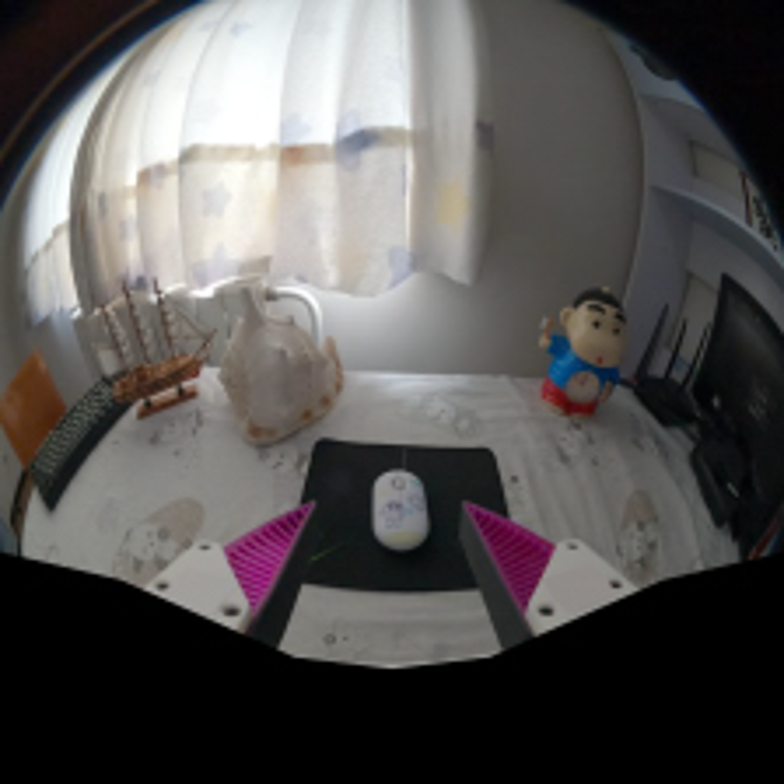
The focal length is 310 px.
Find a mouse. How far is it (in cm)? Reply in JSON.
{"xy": [400, 523], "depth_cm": 29.4}
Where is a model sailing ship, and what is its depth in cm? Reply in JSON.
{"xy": [159, 386], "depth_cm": 39.7}
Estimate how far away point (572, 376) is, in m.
0.446
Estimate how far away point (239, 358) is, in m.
0.380
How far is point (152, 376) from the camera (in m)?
0.386
